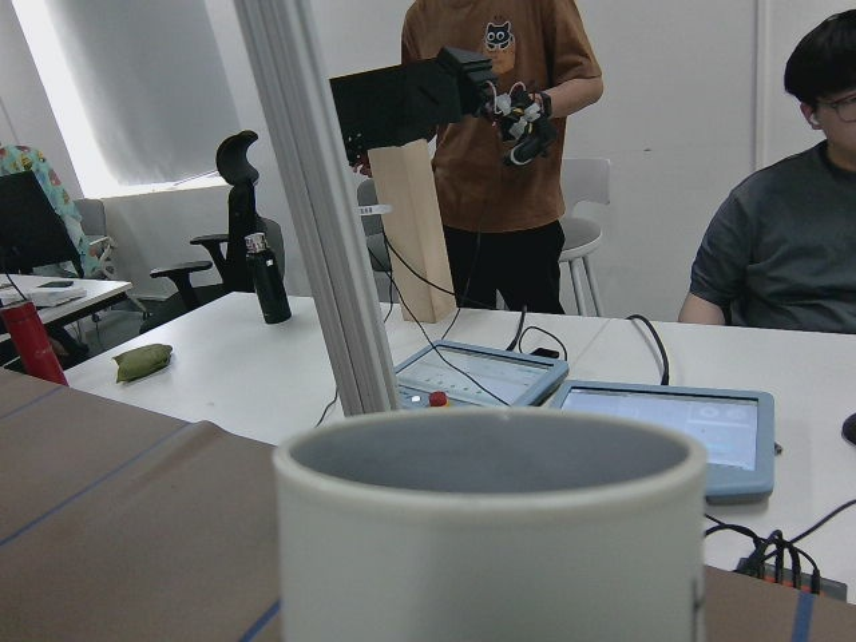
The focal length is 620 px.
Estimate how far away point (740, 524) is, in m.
0.684
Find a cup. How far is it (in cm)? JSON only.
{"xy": [506, 524], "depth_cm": 8.7}
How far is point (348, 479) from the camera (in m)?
0.148
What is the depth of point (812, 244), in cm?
115.0
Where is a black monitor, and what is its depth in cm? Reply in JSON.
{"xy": [34, 234], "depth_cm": 207.1}
